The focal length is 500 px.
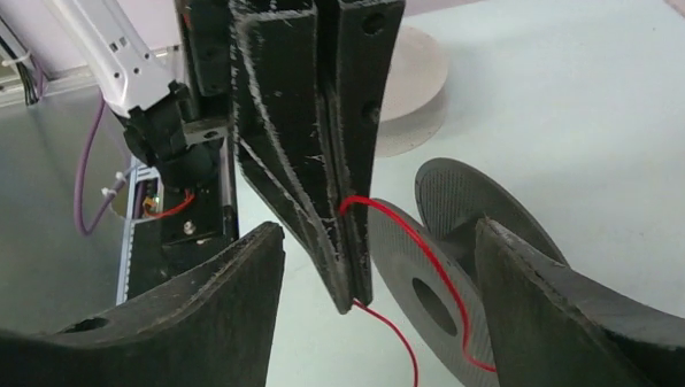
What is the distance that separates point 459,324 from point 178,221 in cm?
37.5

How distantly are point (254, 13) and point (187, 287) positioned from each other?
0.241 ft

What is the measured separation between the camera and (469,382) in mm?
414

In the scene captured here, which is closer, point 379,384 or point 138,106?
point 379,384

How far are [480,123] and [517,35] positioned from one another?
0.204 meters

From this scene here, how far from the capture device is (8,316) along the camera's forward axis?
0.568 metres

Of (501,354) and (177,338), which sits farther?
(501,354)

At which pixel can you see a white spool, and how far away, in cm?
(414, 78), 61.0 cm

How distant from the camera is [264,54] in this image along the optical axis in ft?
0.453

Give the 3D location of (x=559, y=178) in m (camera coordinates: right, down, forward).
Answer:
(0.256, -0.018, 0.565)

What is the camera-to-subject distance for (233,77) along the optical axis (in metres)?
0.163

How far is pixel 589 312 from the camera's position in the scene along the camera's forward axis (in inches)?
2.98

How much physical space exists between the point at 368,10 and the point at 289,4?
0.075ft

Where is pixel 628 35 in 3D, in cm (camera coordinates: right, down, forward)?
(43.2, -24.0, 70.3)

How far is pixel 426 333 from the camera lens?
44.7cm

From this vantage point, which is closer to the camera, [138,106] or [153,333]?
[153,333]

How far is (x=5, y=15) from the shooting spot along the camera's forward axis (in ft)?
2.476

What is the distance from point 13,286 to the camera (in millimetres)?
591
